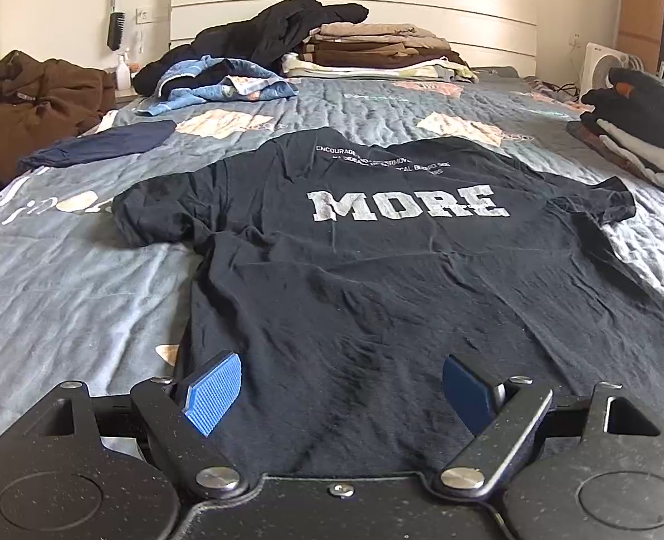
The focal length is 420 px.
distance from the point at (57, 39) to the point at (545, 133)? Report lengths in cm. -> Just about 225.1 cm.
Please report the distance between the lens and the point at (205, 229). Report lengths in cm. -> 41.9 cm.
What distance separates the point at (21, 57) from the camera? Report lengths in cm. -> 85.1 cm.
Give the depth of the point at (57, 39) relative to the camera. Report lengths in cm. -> Around 157.6 cm.
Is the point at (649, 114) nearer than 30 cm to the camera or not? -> nope
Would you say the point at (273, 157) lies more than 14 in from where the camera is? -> yep
